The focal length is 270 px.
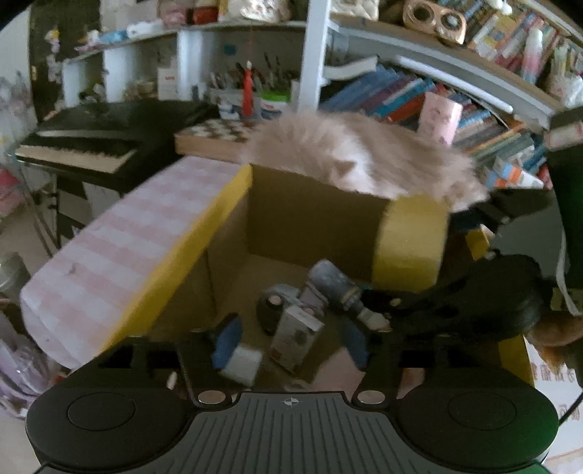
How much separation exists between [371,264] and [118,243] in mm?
324

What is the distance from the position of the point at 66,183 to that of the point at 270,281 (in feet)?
4.716

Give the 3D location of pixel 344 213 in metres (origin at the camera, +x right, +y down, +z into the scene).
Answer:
(0.050, -0.036, 0.259)

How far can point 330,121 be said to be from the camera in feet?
1.192

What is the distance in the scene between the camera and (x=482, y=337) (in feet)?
0.314

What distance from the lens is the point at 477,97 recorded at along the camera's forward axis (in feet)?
1.504

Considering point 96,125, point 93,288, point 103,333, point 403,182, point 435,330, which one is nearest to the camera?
point 435,330

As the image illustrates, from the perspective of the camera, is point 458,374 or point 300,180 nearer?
point 458,374

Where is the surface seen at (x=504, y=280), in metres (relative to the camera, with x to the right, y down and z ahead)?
(0.100, 0.014, 0.100)

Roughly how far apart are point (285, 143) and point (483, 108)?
0.522 meters

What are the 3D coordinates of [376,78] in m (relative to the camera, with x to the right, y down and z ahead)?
(0.197, -0.406, 0.525)

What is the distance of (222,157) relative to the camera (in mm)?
506

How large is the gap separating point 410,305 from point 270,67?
82.0cm

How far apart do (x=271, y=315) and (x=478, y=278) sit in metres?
0.164

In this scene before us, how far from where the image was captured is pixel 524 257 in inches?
4.03

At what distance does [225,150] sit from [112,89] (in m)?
0.749

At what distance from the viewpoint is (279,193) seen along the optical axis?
0.262 metres

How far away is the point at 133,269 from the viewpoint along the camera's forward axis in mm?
286

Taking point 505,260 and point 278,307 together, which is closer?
point 505,260

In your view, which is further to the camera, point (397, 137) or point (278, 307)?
point (397, 137)

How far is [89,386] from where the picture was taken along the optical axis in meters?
0.052

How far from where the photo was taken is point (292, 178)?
0.249m

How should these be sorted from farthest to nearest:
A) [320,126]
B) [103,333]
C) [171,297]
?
[320,126], [103,333], [171,297]
